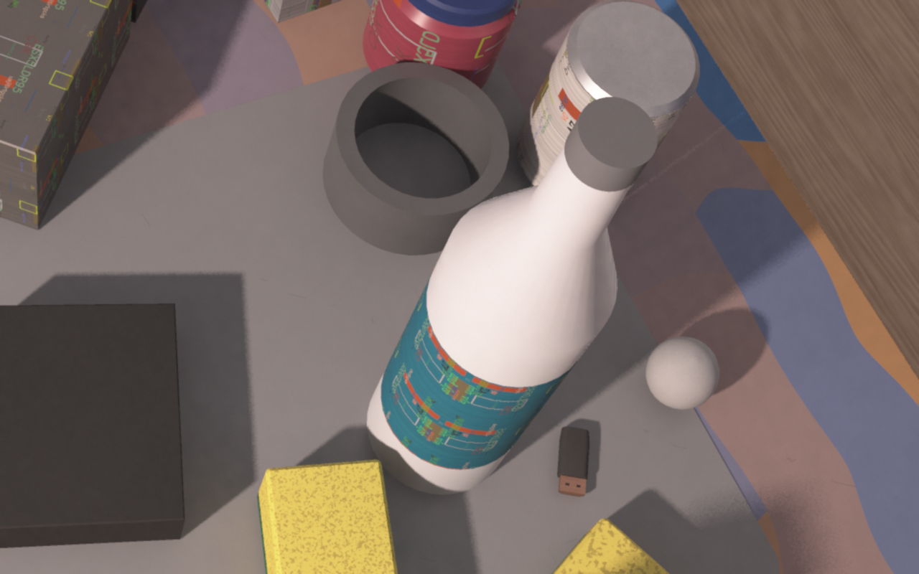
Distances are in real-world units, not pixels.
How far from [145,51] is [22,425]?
0.813 ft

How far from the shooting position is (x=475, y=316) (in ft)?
2.08

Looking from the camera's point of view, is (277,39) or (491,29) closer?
(491,29)

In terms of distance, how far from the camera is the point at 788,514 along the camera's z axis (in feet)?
2.76

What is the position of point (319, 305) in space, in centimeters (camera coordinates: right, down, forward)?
(-7.5, 1.0, 83.1)

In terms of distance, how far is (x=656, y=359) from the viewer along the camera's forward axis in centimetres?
83.2

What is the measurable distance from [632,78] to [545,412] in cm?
18.4

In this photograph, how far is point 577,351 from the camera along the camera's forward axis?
2.138ft

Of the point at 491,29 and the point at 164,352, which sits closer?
the point at 164,352

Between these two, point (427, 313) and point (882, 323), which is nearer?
point (427, 313)

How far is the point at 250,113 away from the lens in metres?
0.87

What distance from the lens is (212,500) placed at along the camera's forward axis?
0.77 metres

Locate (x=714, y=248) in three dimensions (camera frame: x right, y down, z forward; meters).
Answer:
(0.150, -0.023, 0.907)

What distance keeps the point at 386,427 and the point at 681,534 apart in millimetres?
174

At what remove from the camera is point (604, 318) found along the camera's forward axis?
2.126ft

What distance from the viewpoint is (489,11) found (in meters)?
0.82

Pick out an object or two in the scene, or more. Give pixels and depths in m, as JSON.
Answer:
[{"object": "can", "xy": [609, 66], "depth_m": 0.807}, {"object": "bottle", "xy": [508, 310], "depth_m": 0.625}]

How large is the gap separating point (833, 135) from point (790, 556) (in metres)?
1.16
